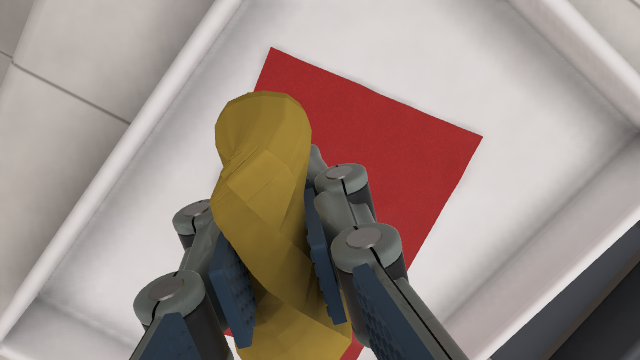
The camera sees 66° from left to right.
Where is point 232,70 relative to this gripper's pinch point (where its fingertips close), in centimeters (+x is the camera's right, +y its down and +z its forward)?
(-5.6, -9.6, 22.8)

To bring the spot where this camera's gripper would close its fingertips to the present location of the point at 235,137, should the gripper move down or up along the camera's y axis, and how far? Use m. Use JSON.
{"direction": "up", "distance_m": 0.019}

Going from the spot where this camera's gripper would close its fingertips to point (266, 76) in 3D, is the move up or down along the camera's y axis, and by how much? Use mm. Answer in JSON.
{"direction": "up", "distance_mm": 92}

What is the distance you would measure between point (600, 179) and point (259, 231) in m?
0.42

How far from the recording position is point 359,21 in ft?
1.28

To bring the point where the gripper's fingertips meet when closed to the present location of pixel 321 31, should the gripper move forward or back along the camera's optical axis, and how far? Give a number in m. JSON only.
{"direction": "forward", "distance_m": 0.222}

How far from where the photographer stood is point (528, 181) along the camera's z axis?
455mm

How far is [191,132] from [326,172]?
287mm

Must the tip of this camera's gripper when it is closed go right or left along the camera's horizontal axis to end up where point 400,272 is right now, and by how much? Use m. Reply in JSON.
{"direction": "right", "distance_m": 0.031}

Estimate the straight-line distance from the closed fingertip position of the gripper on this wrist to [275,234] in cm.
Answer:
5.0

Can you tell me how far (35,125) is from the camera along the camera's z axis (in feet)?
1.36

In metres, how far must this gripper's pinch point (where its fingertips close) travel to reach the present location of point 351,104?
0.26

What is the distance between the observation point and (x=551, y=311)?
51.6 centimetres

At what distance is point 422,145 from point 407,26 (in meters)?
0.10

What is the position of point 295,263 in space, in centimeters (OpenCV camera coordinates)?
(-0.6, 2.1, 12.6)

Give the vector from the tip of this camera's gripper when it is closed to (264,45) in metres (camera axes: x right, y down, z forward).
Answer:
(-0.030, -0.114, 0.223)

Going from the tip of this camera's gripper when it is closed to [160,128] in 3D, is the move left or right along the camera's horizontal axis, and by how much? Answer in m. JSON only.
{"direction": "left", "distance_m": 0.118}

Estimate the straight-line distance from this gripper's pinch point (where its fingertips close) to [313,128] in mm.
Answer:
255

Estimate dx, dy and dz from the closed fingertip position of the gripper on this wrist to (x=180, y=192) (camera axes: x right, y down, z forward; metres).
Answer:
(-0.108, 0.002, 0.265)

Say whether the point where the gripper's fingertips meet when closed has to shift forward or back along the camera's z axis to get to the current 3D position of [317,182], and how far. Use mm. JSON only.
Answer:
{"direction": "back", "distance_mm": 23}
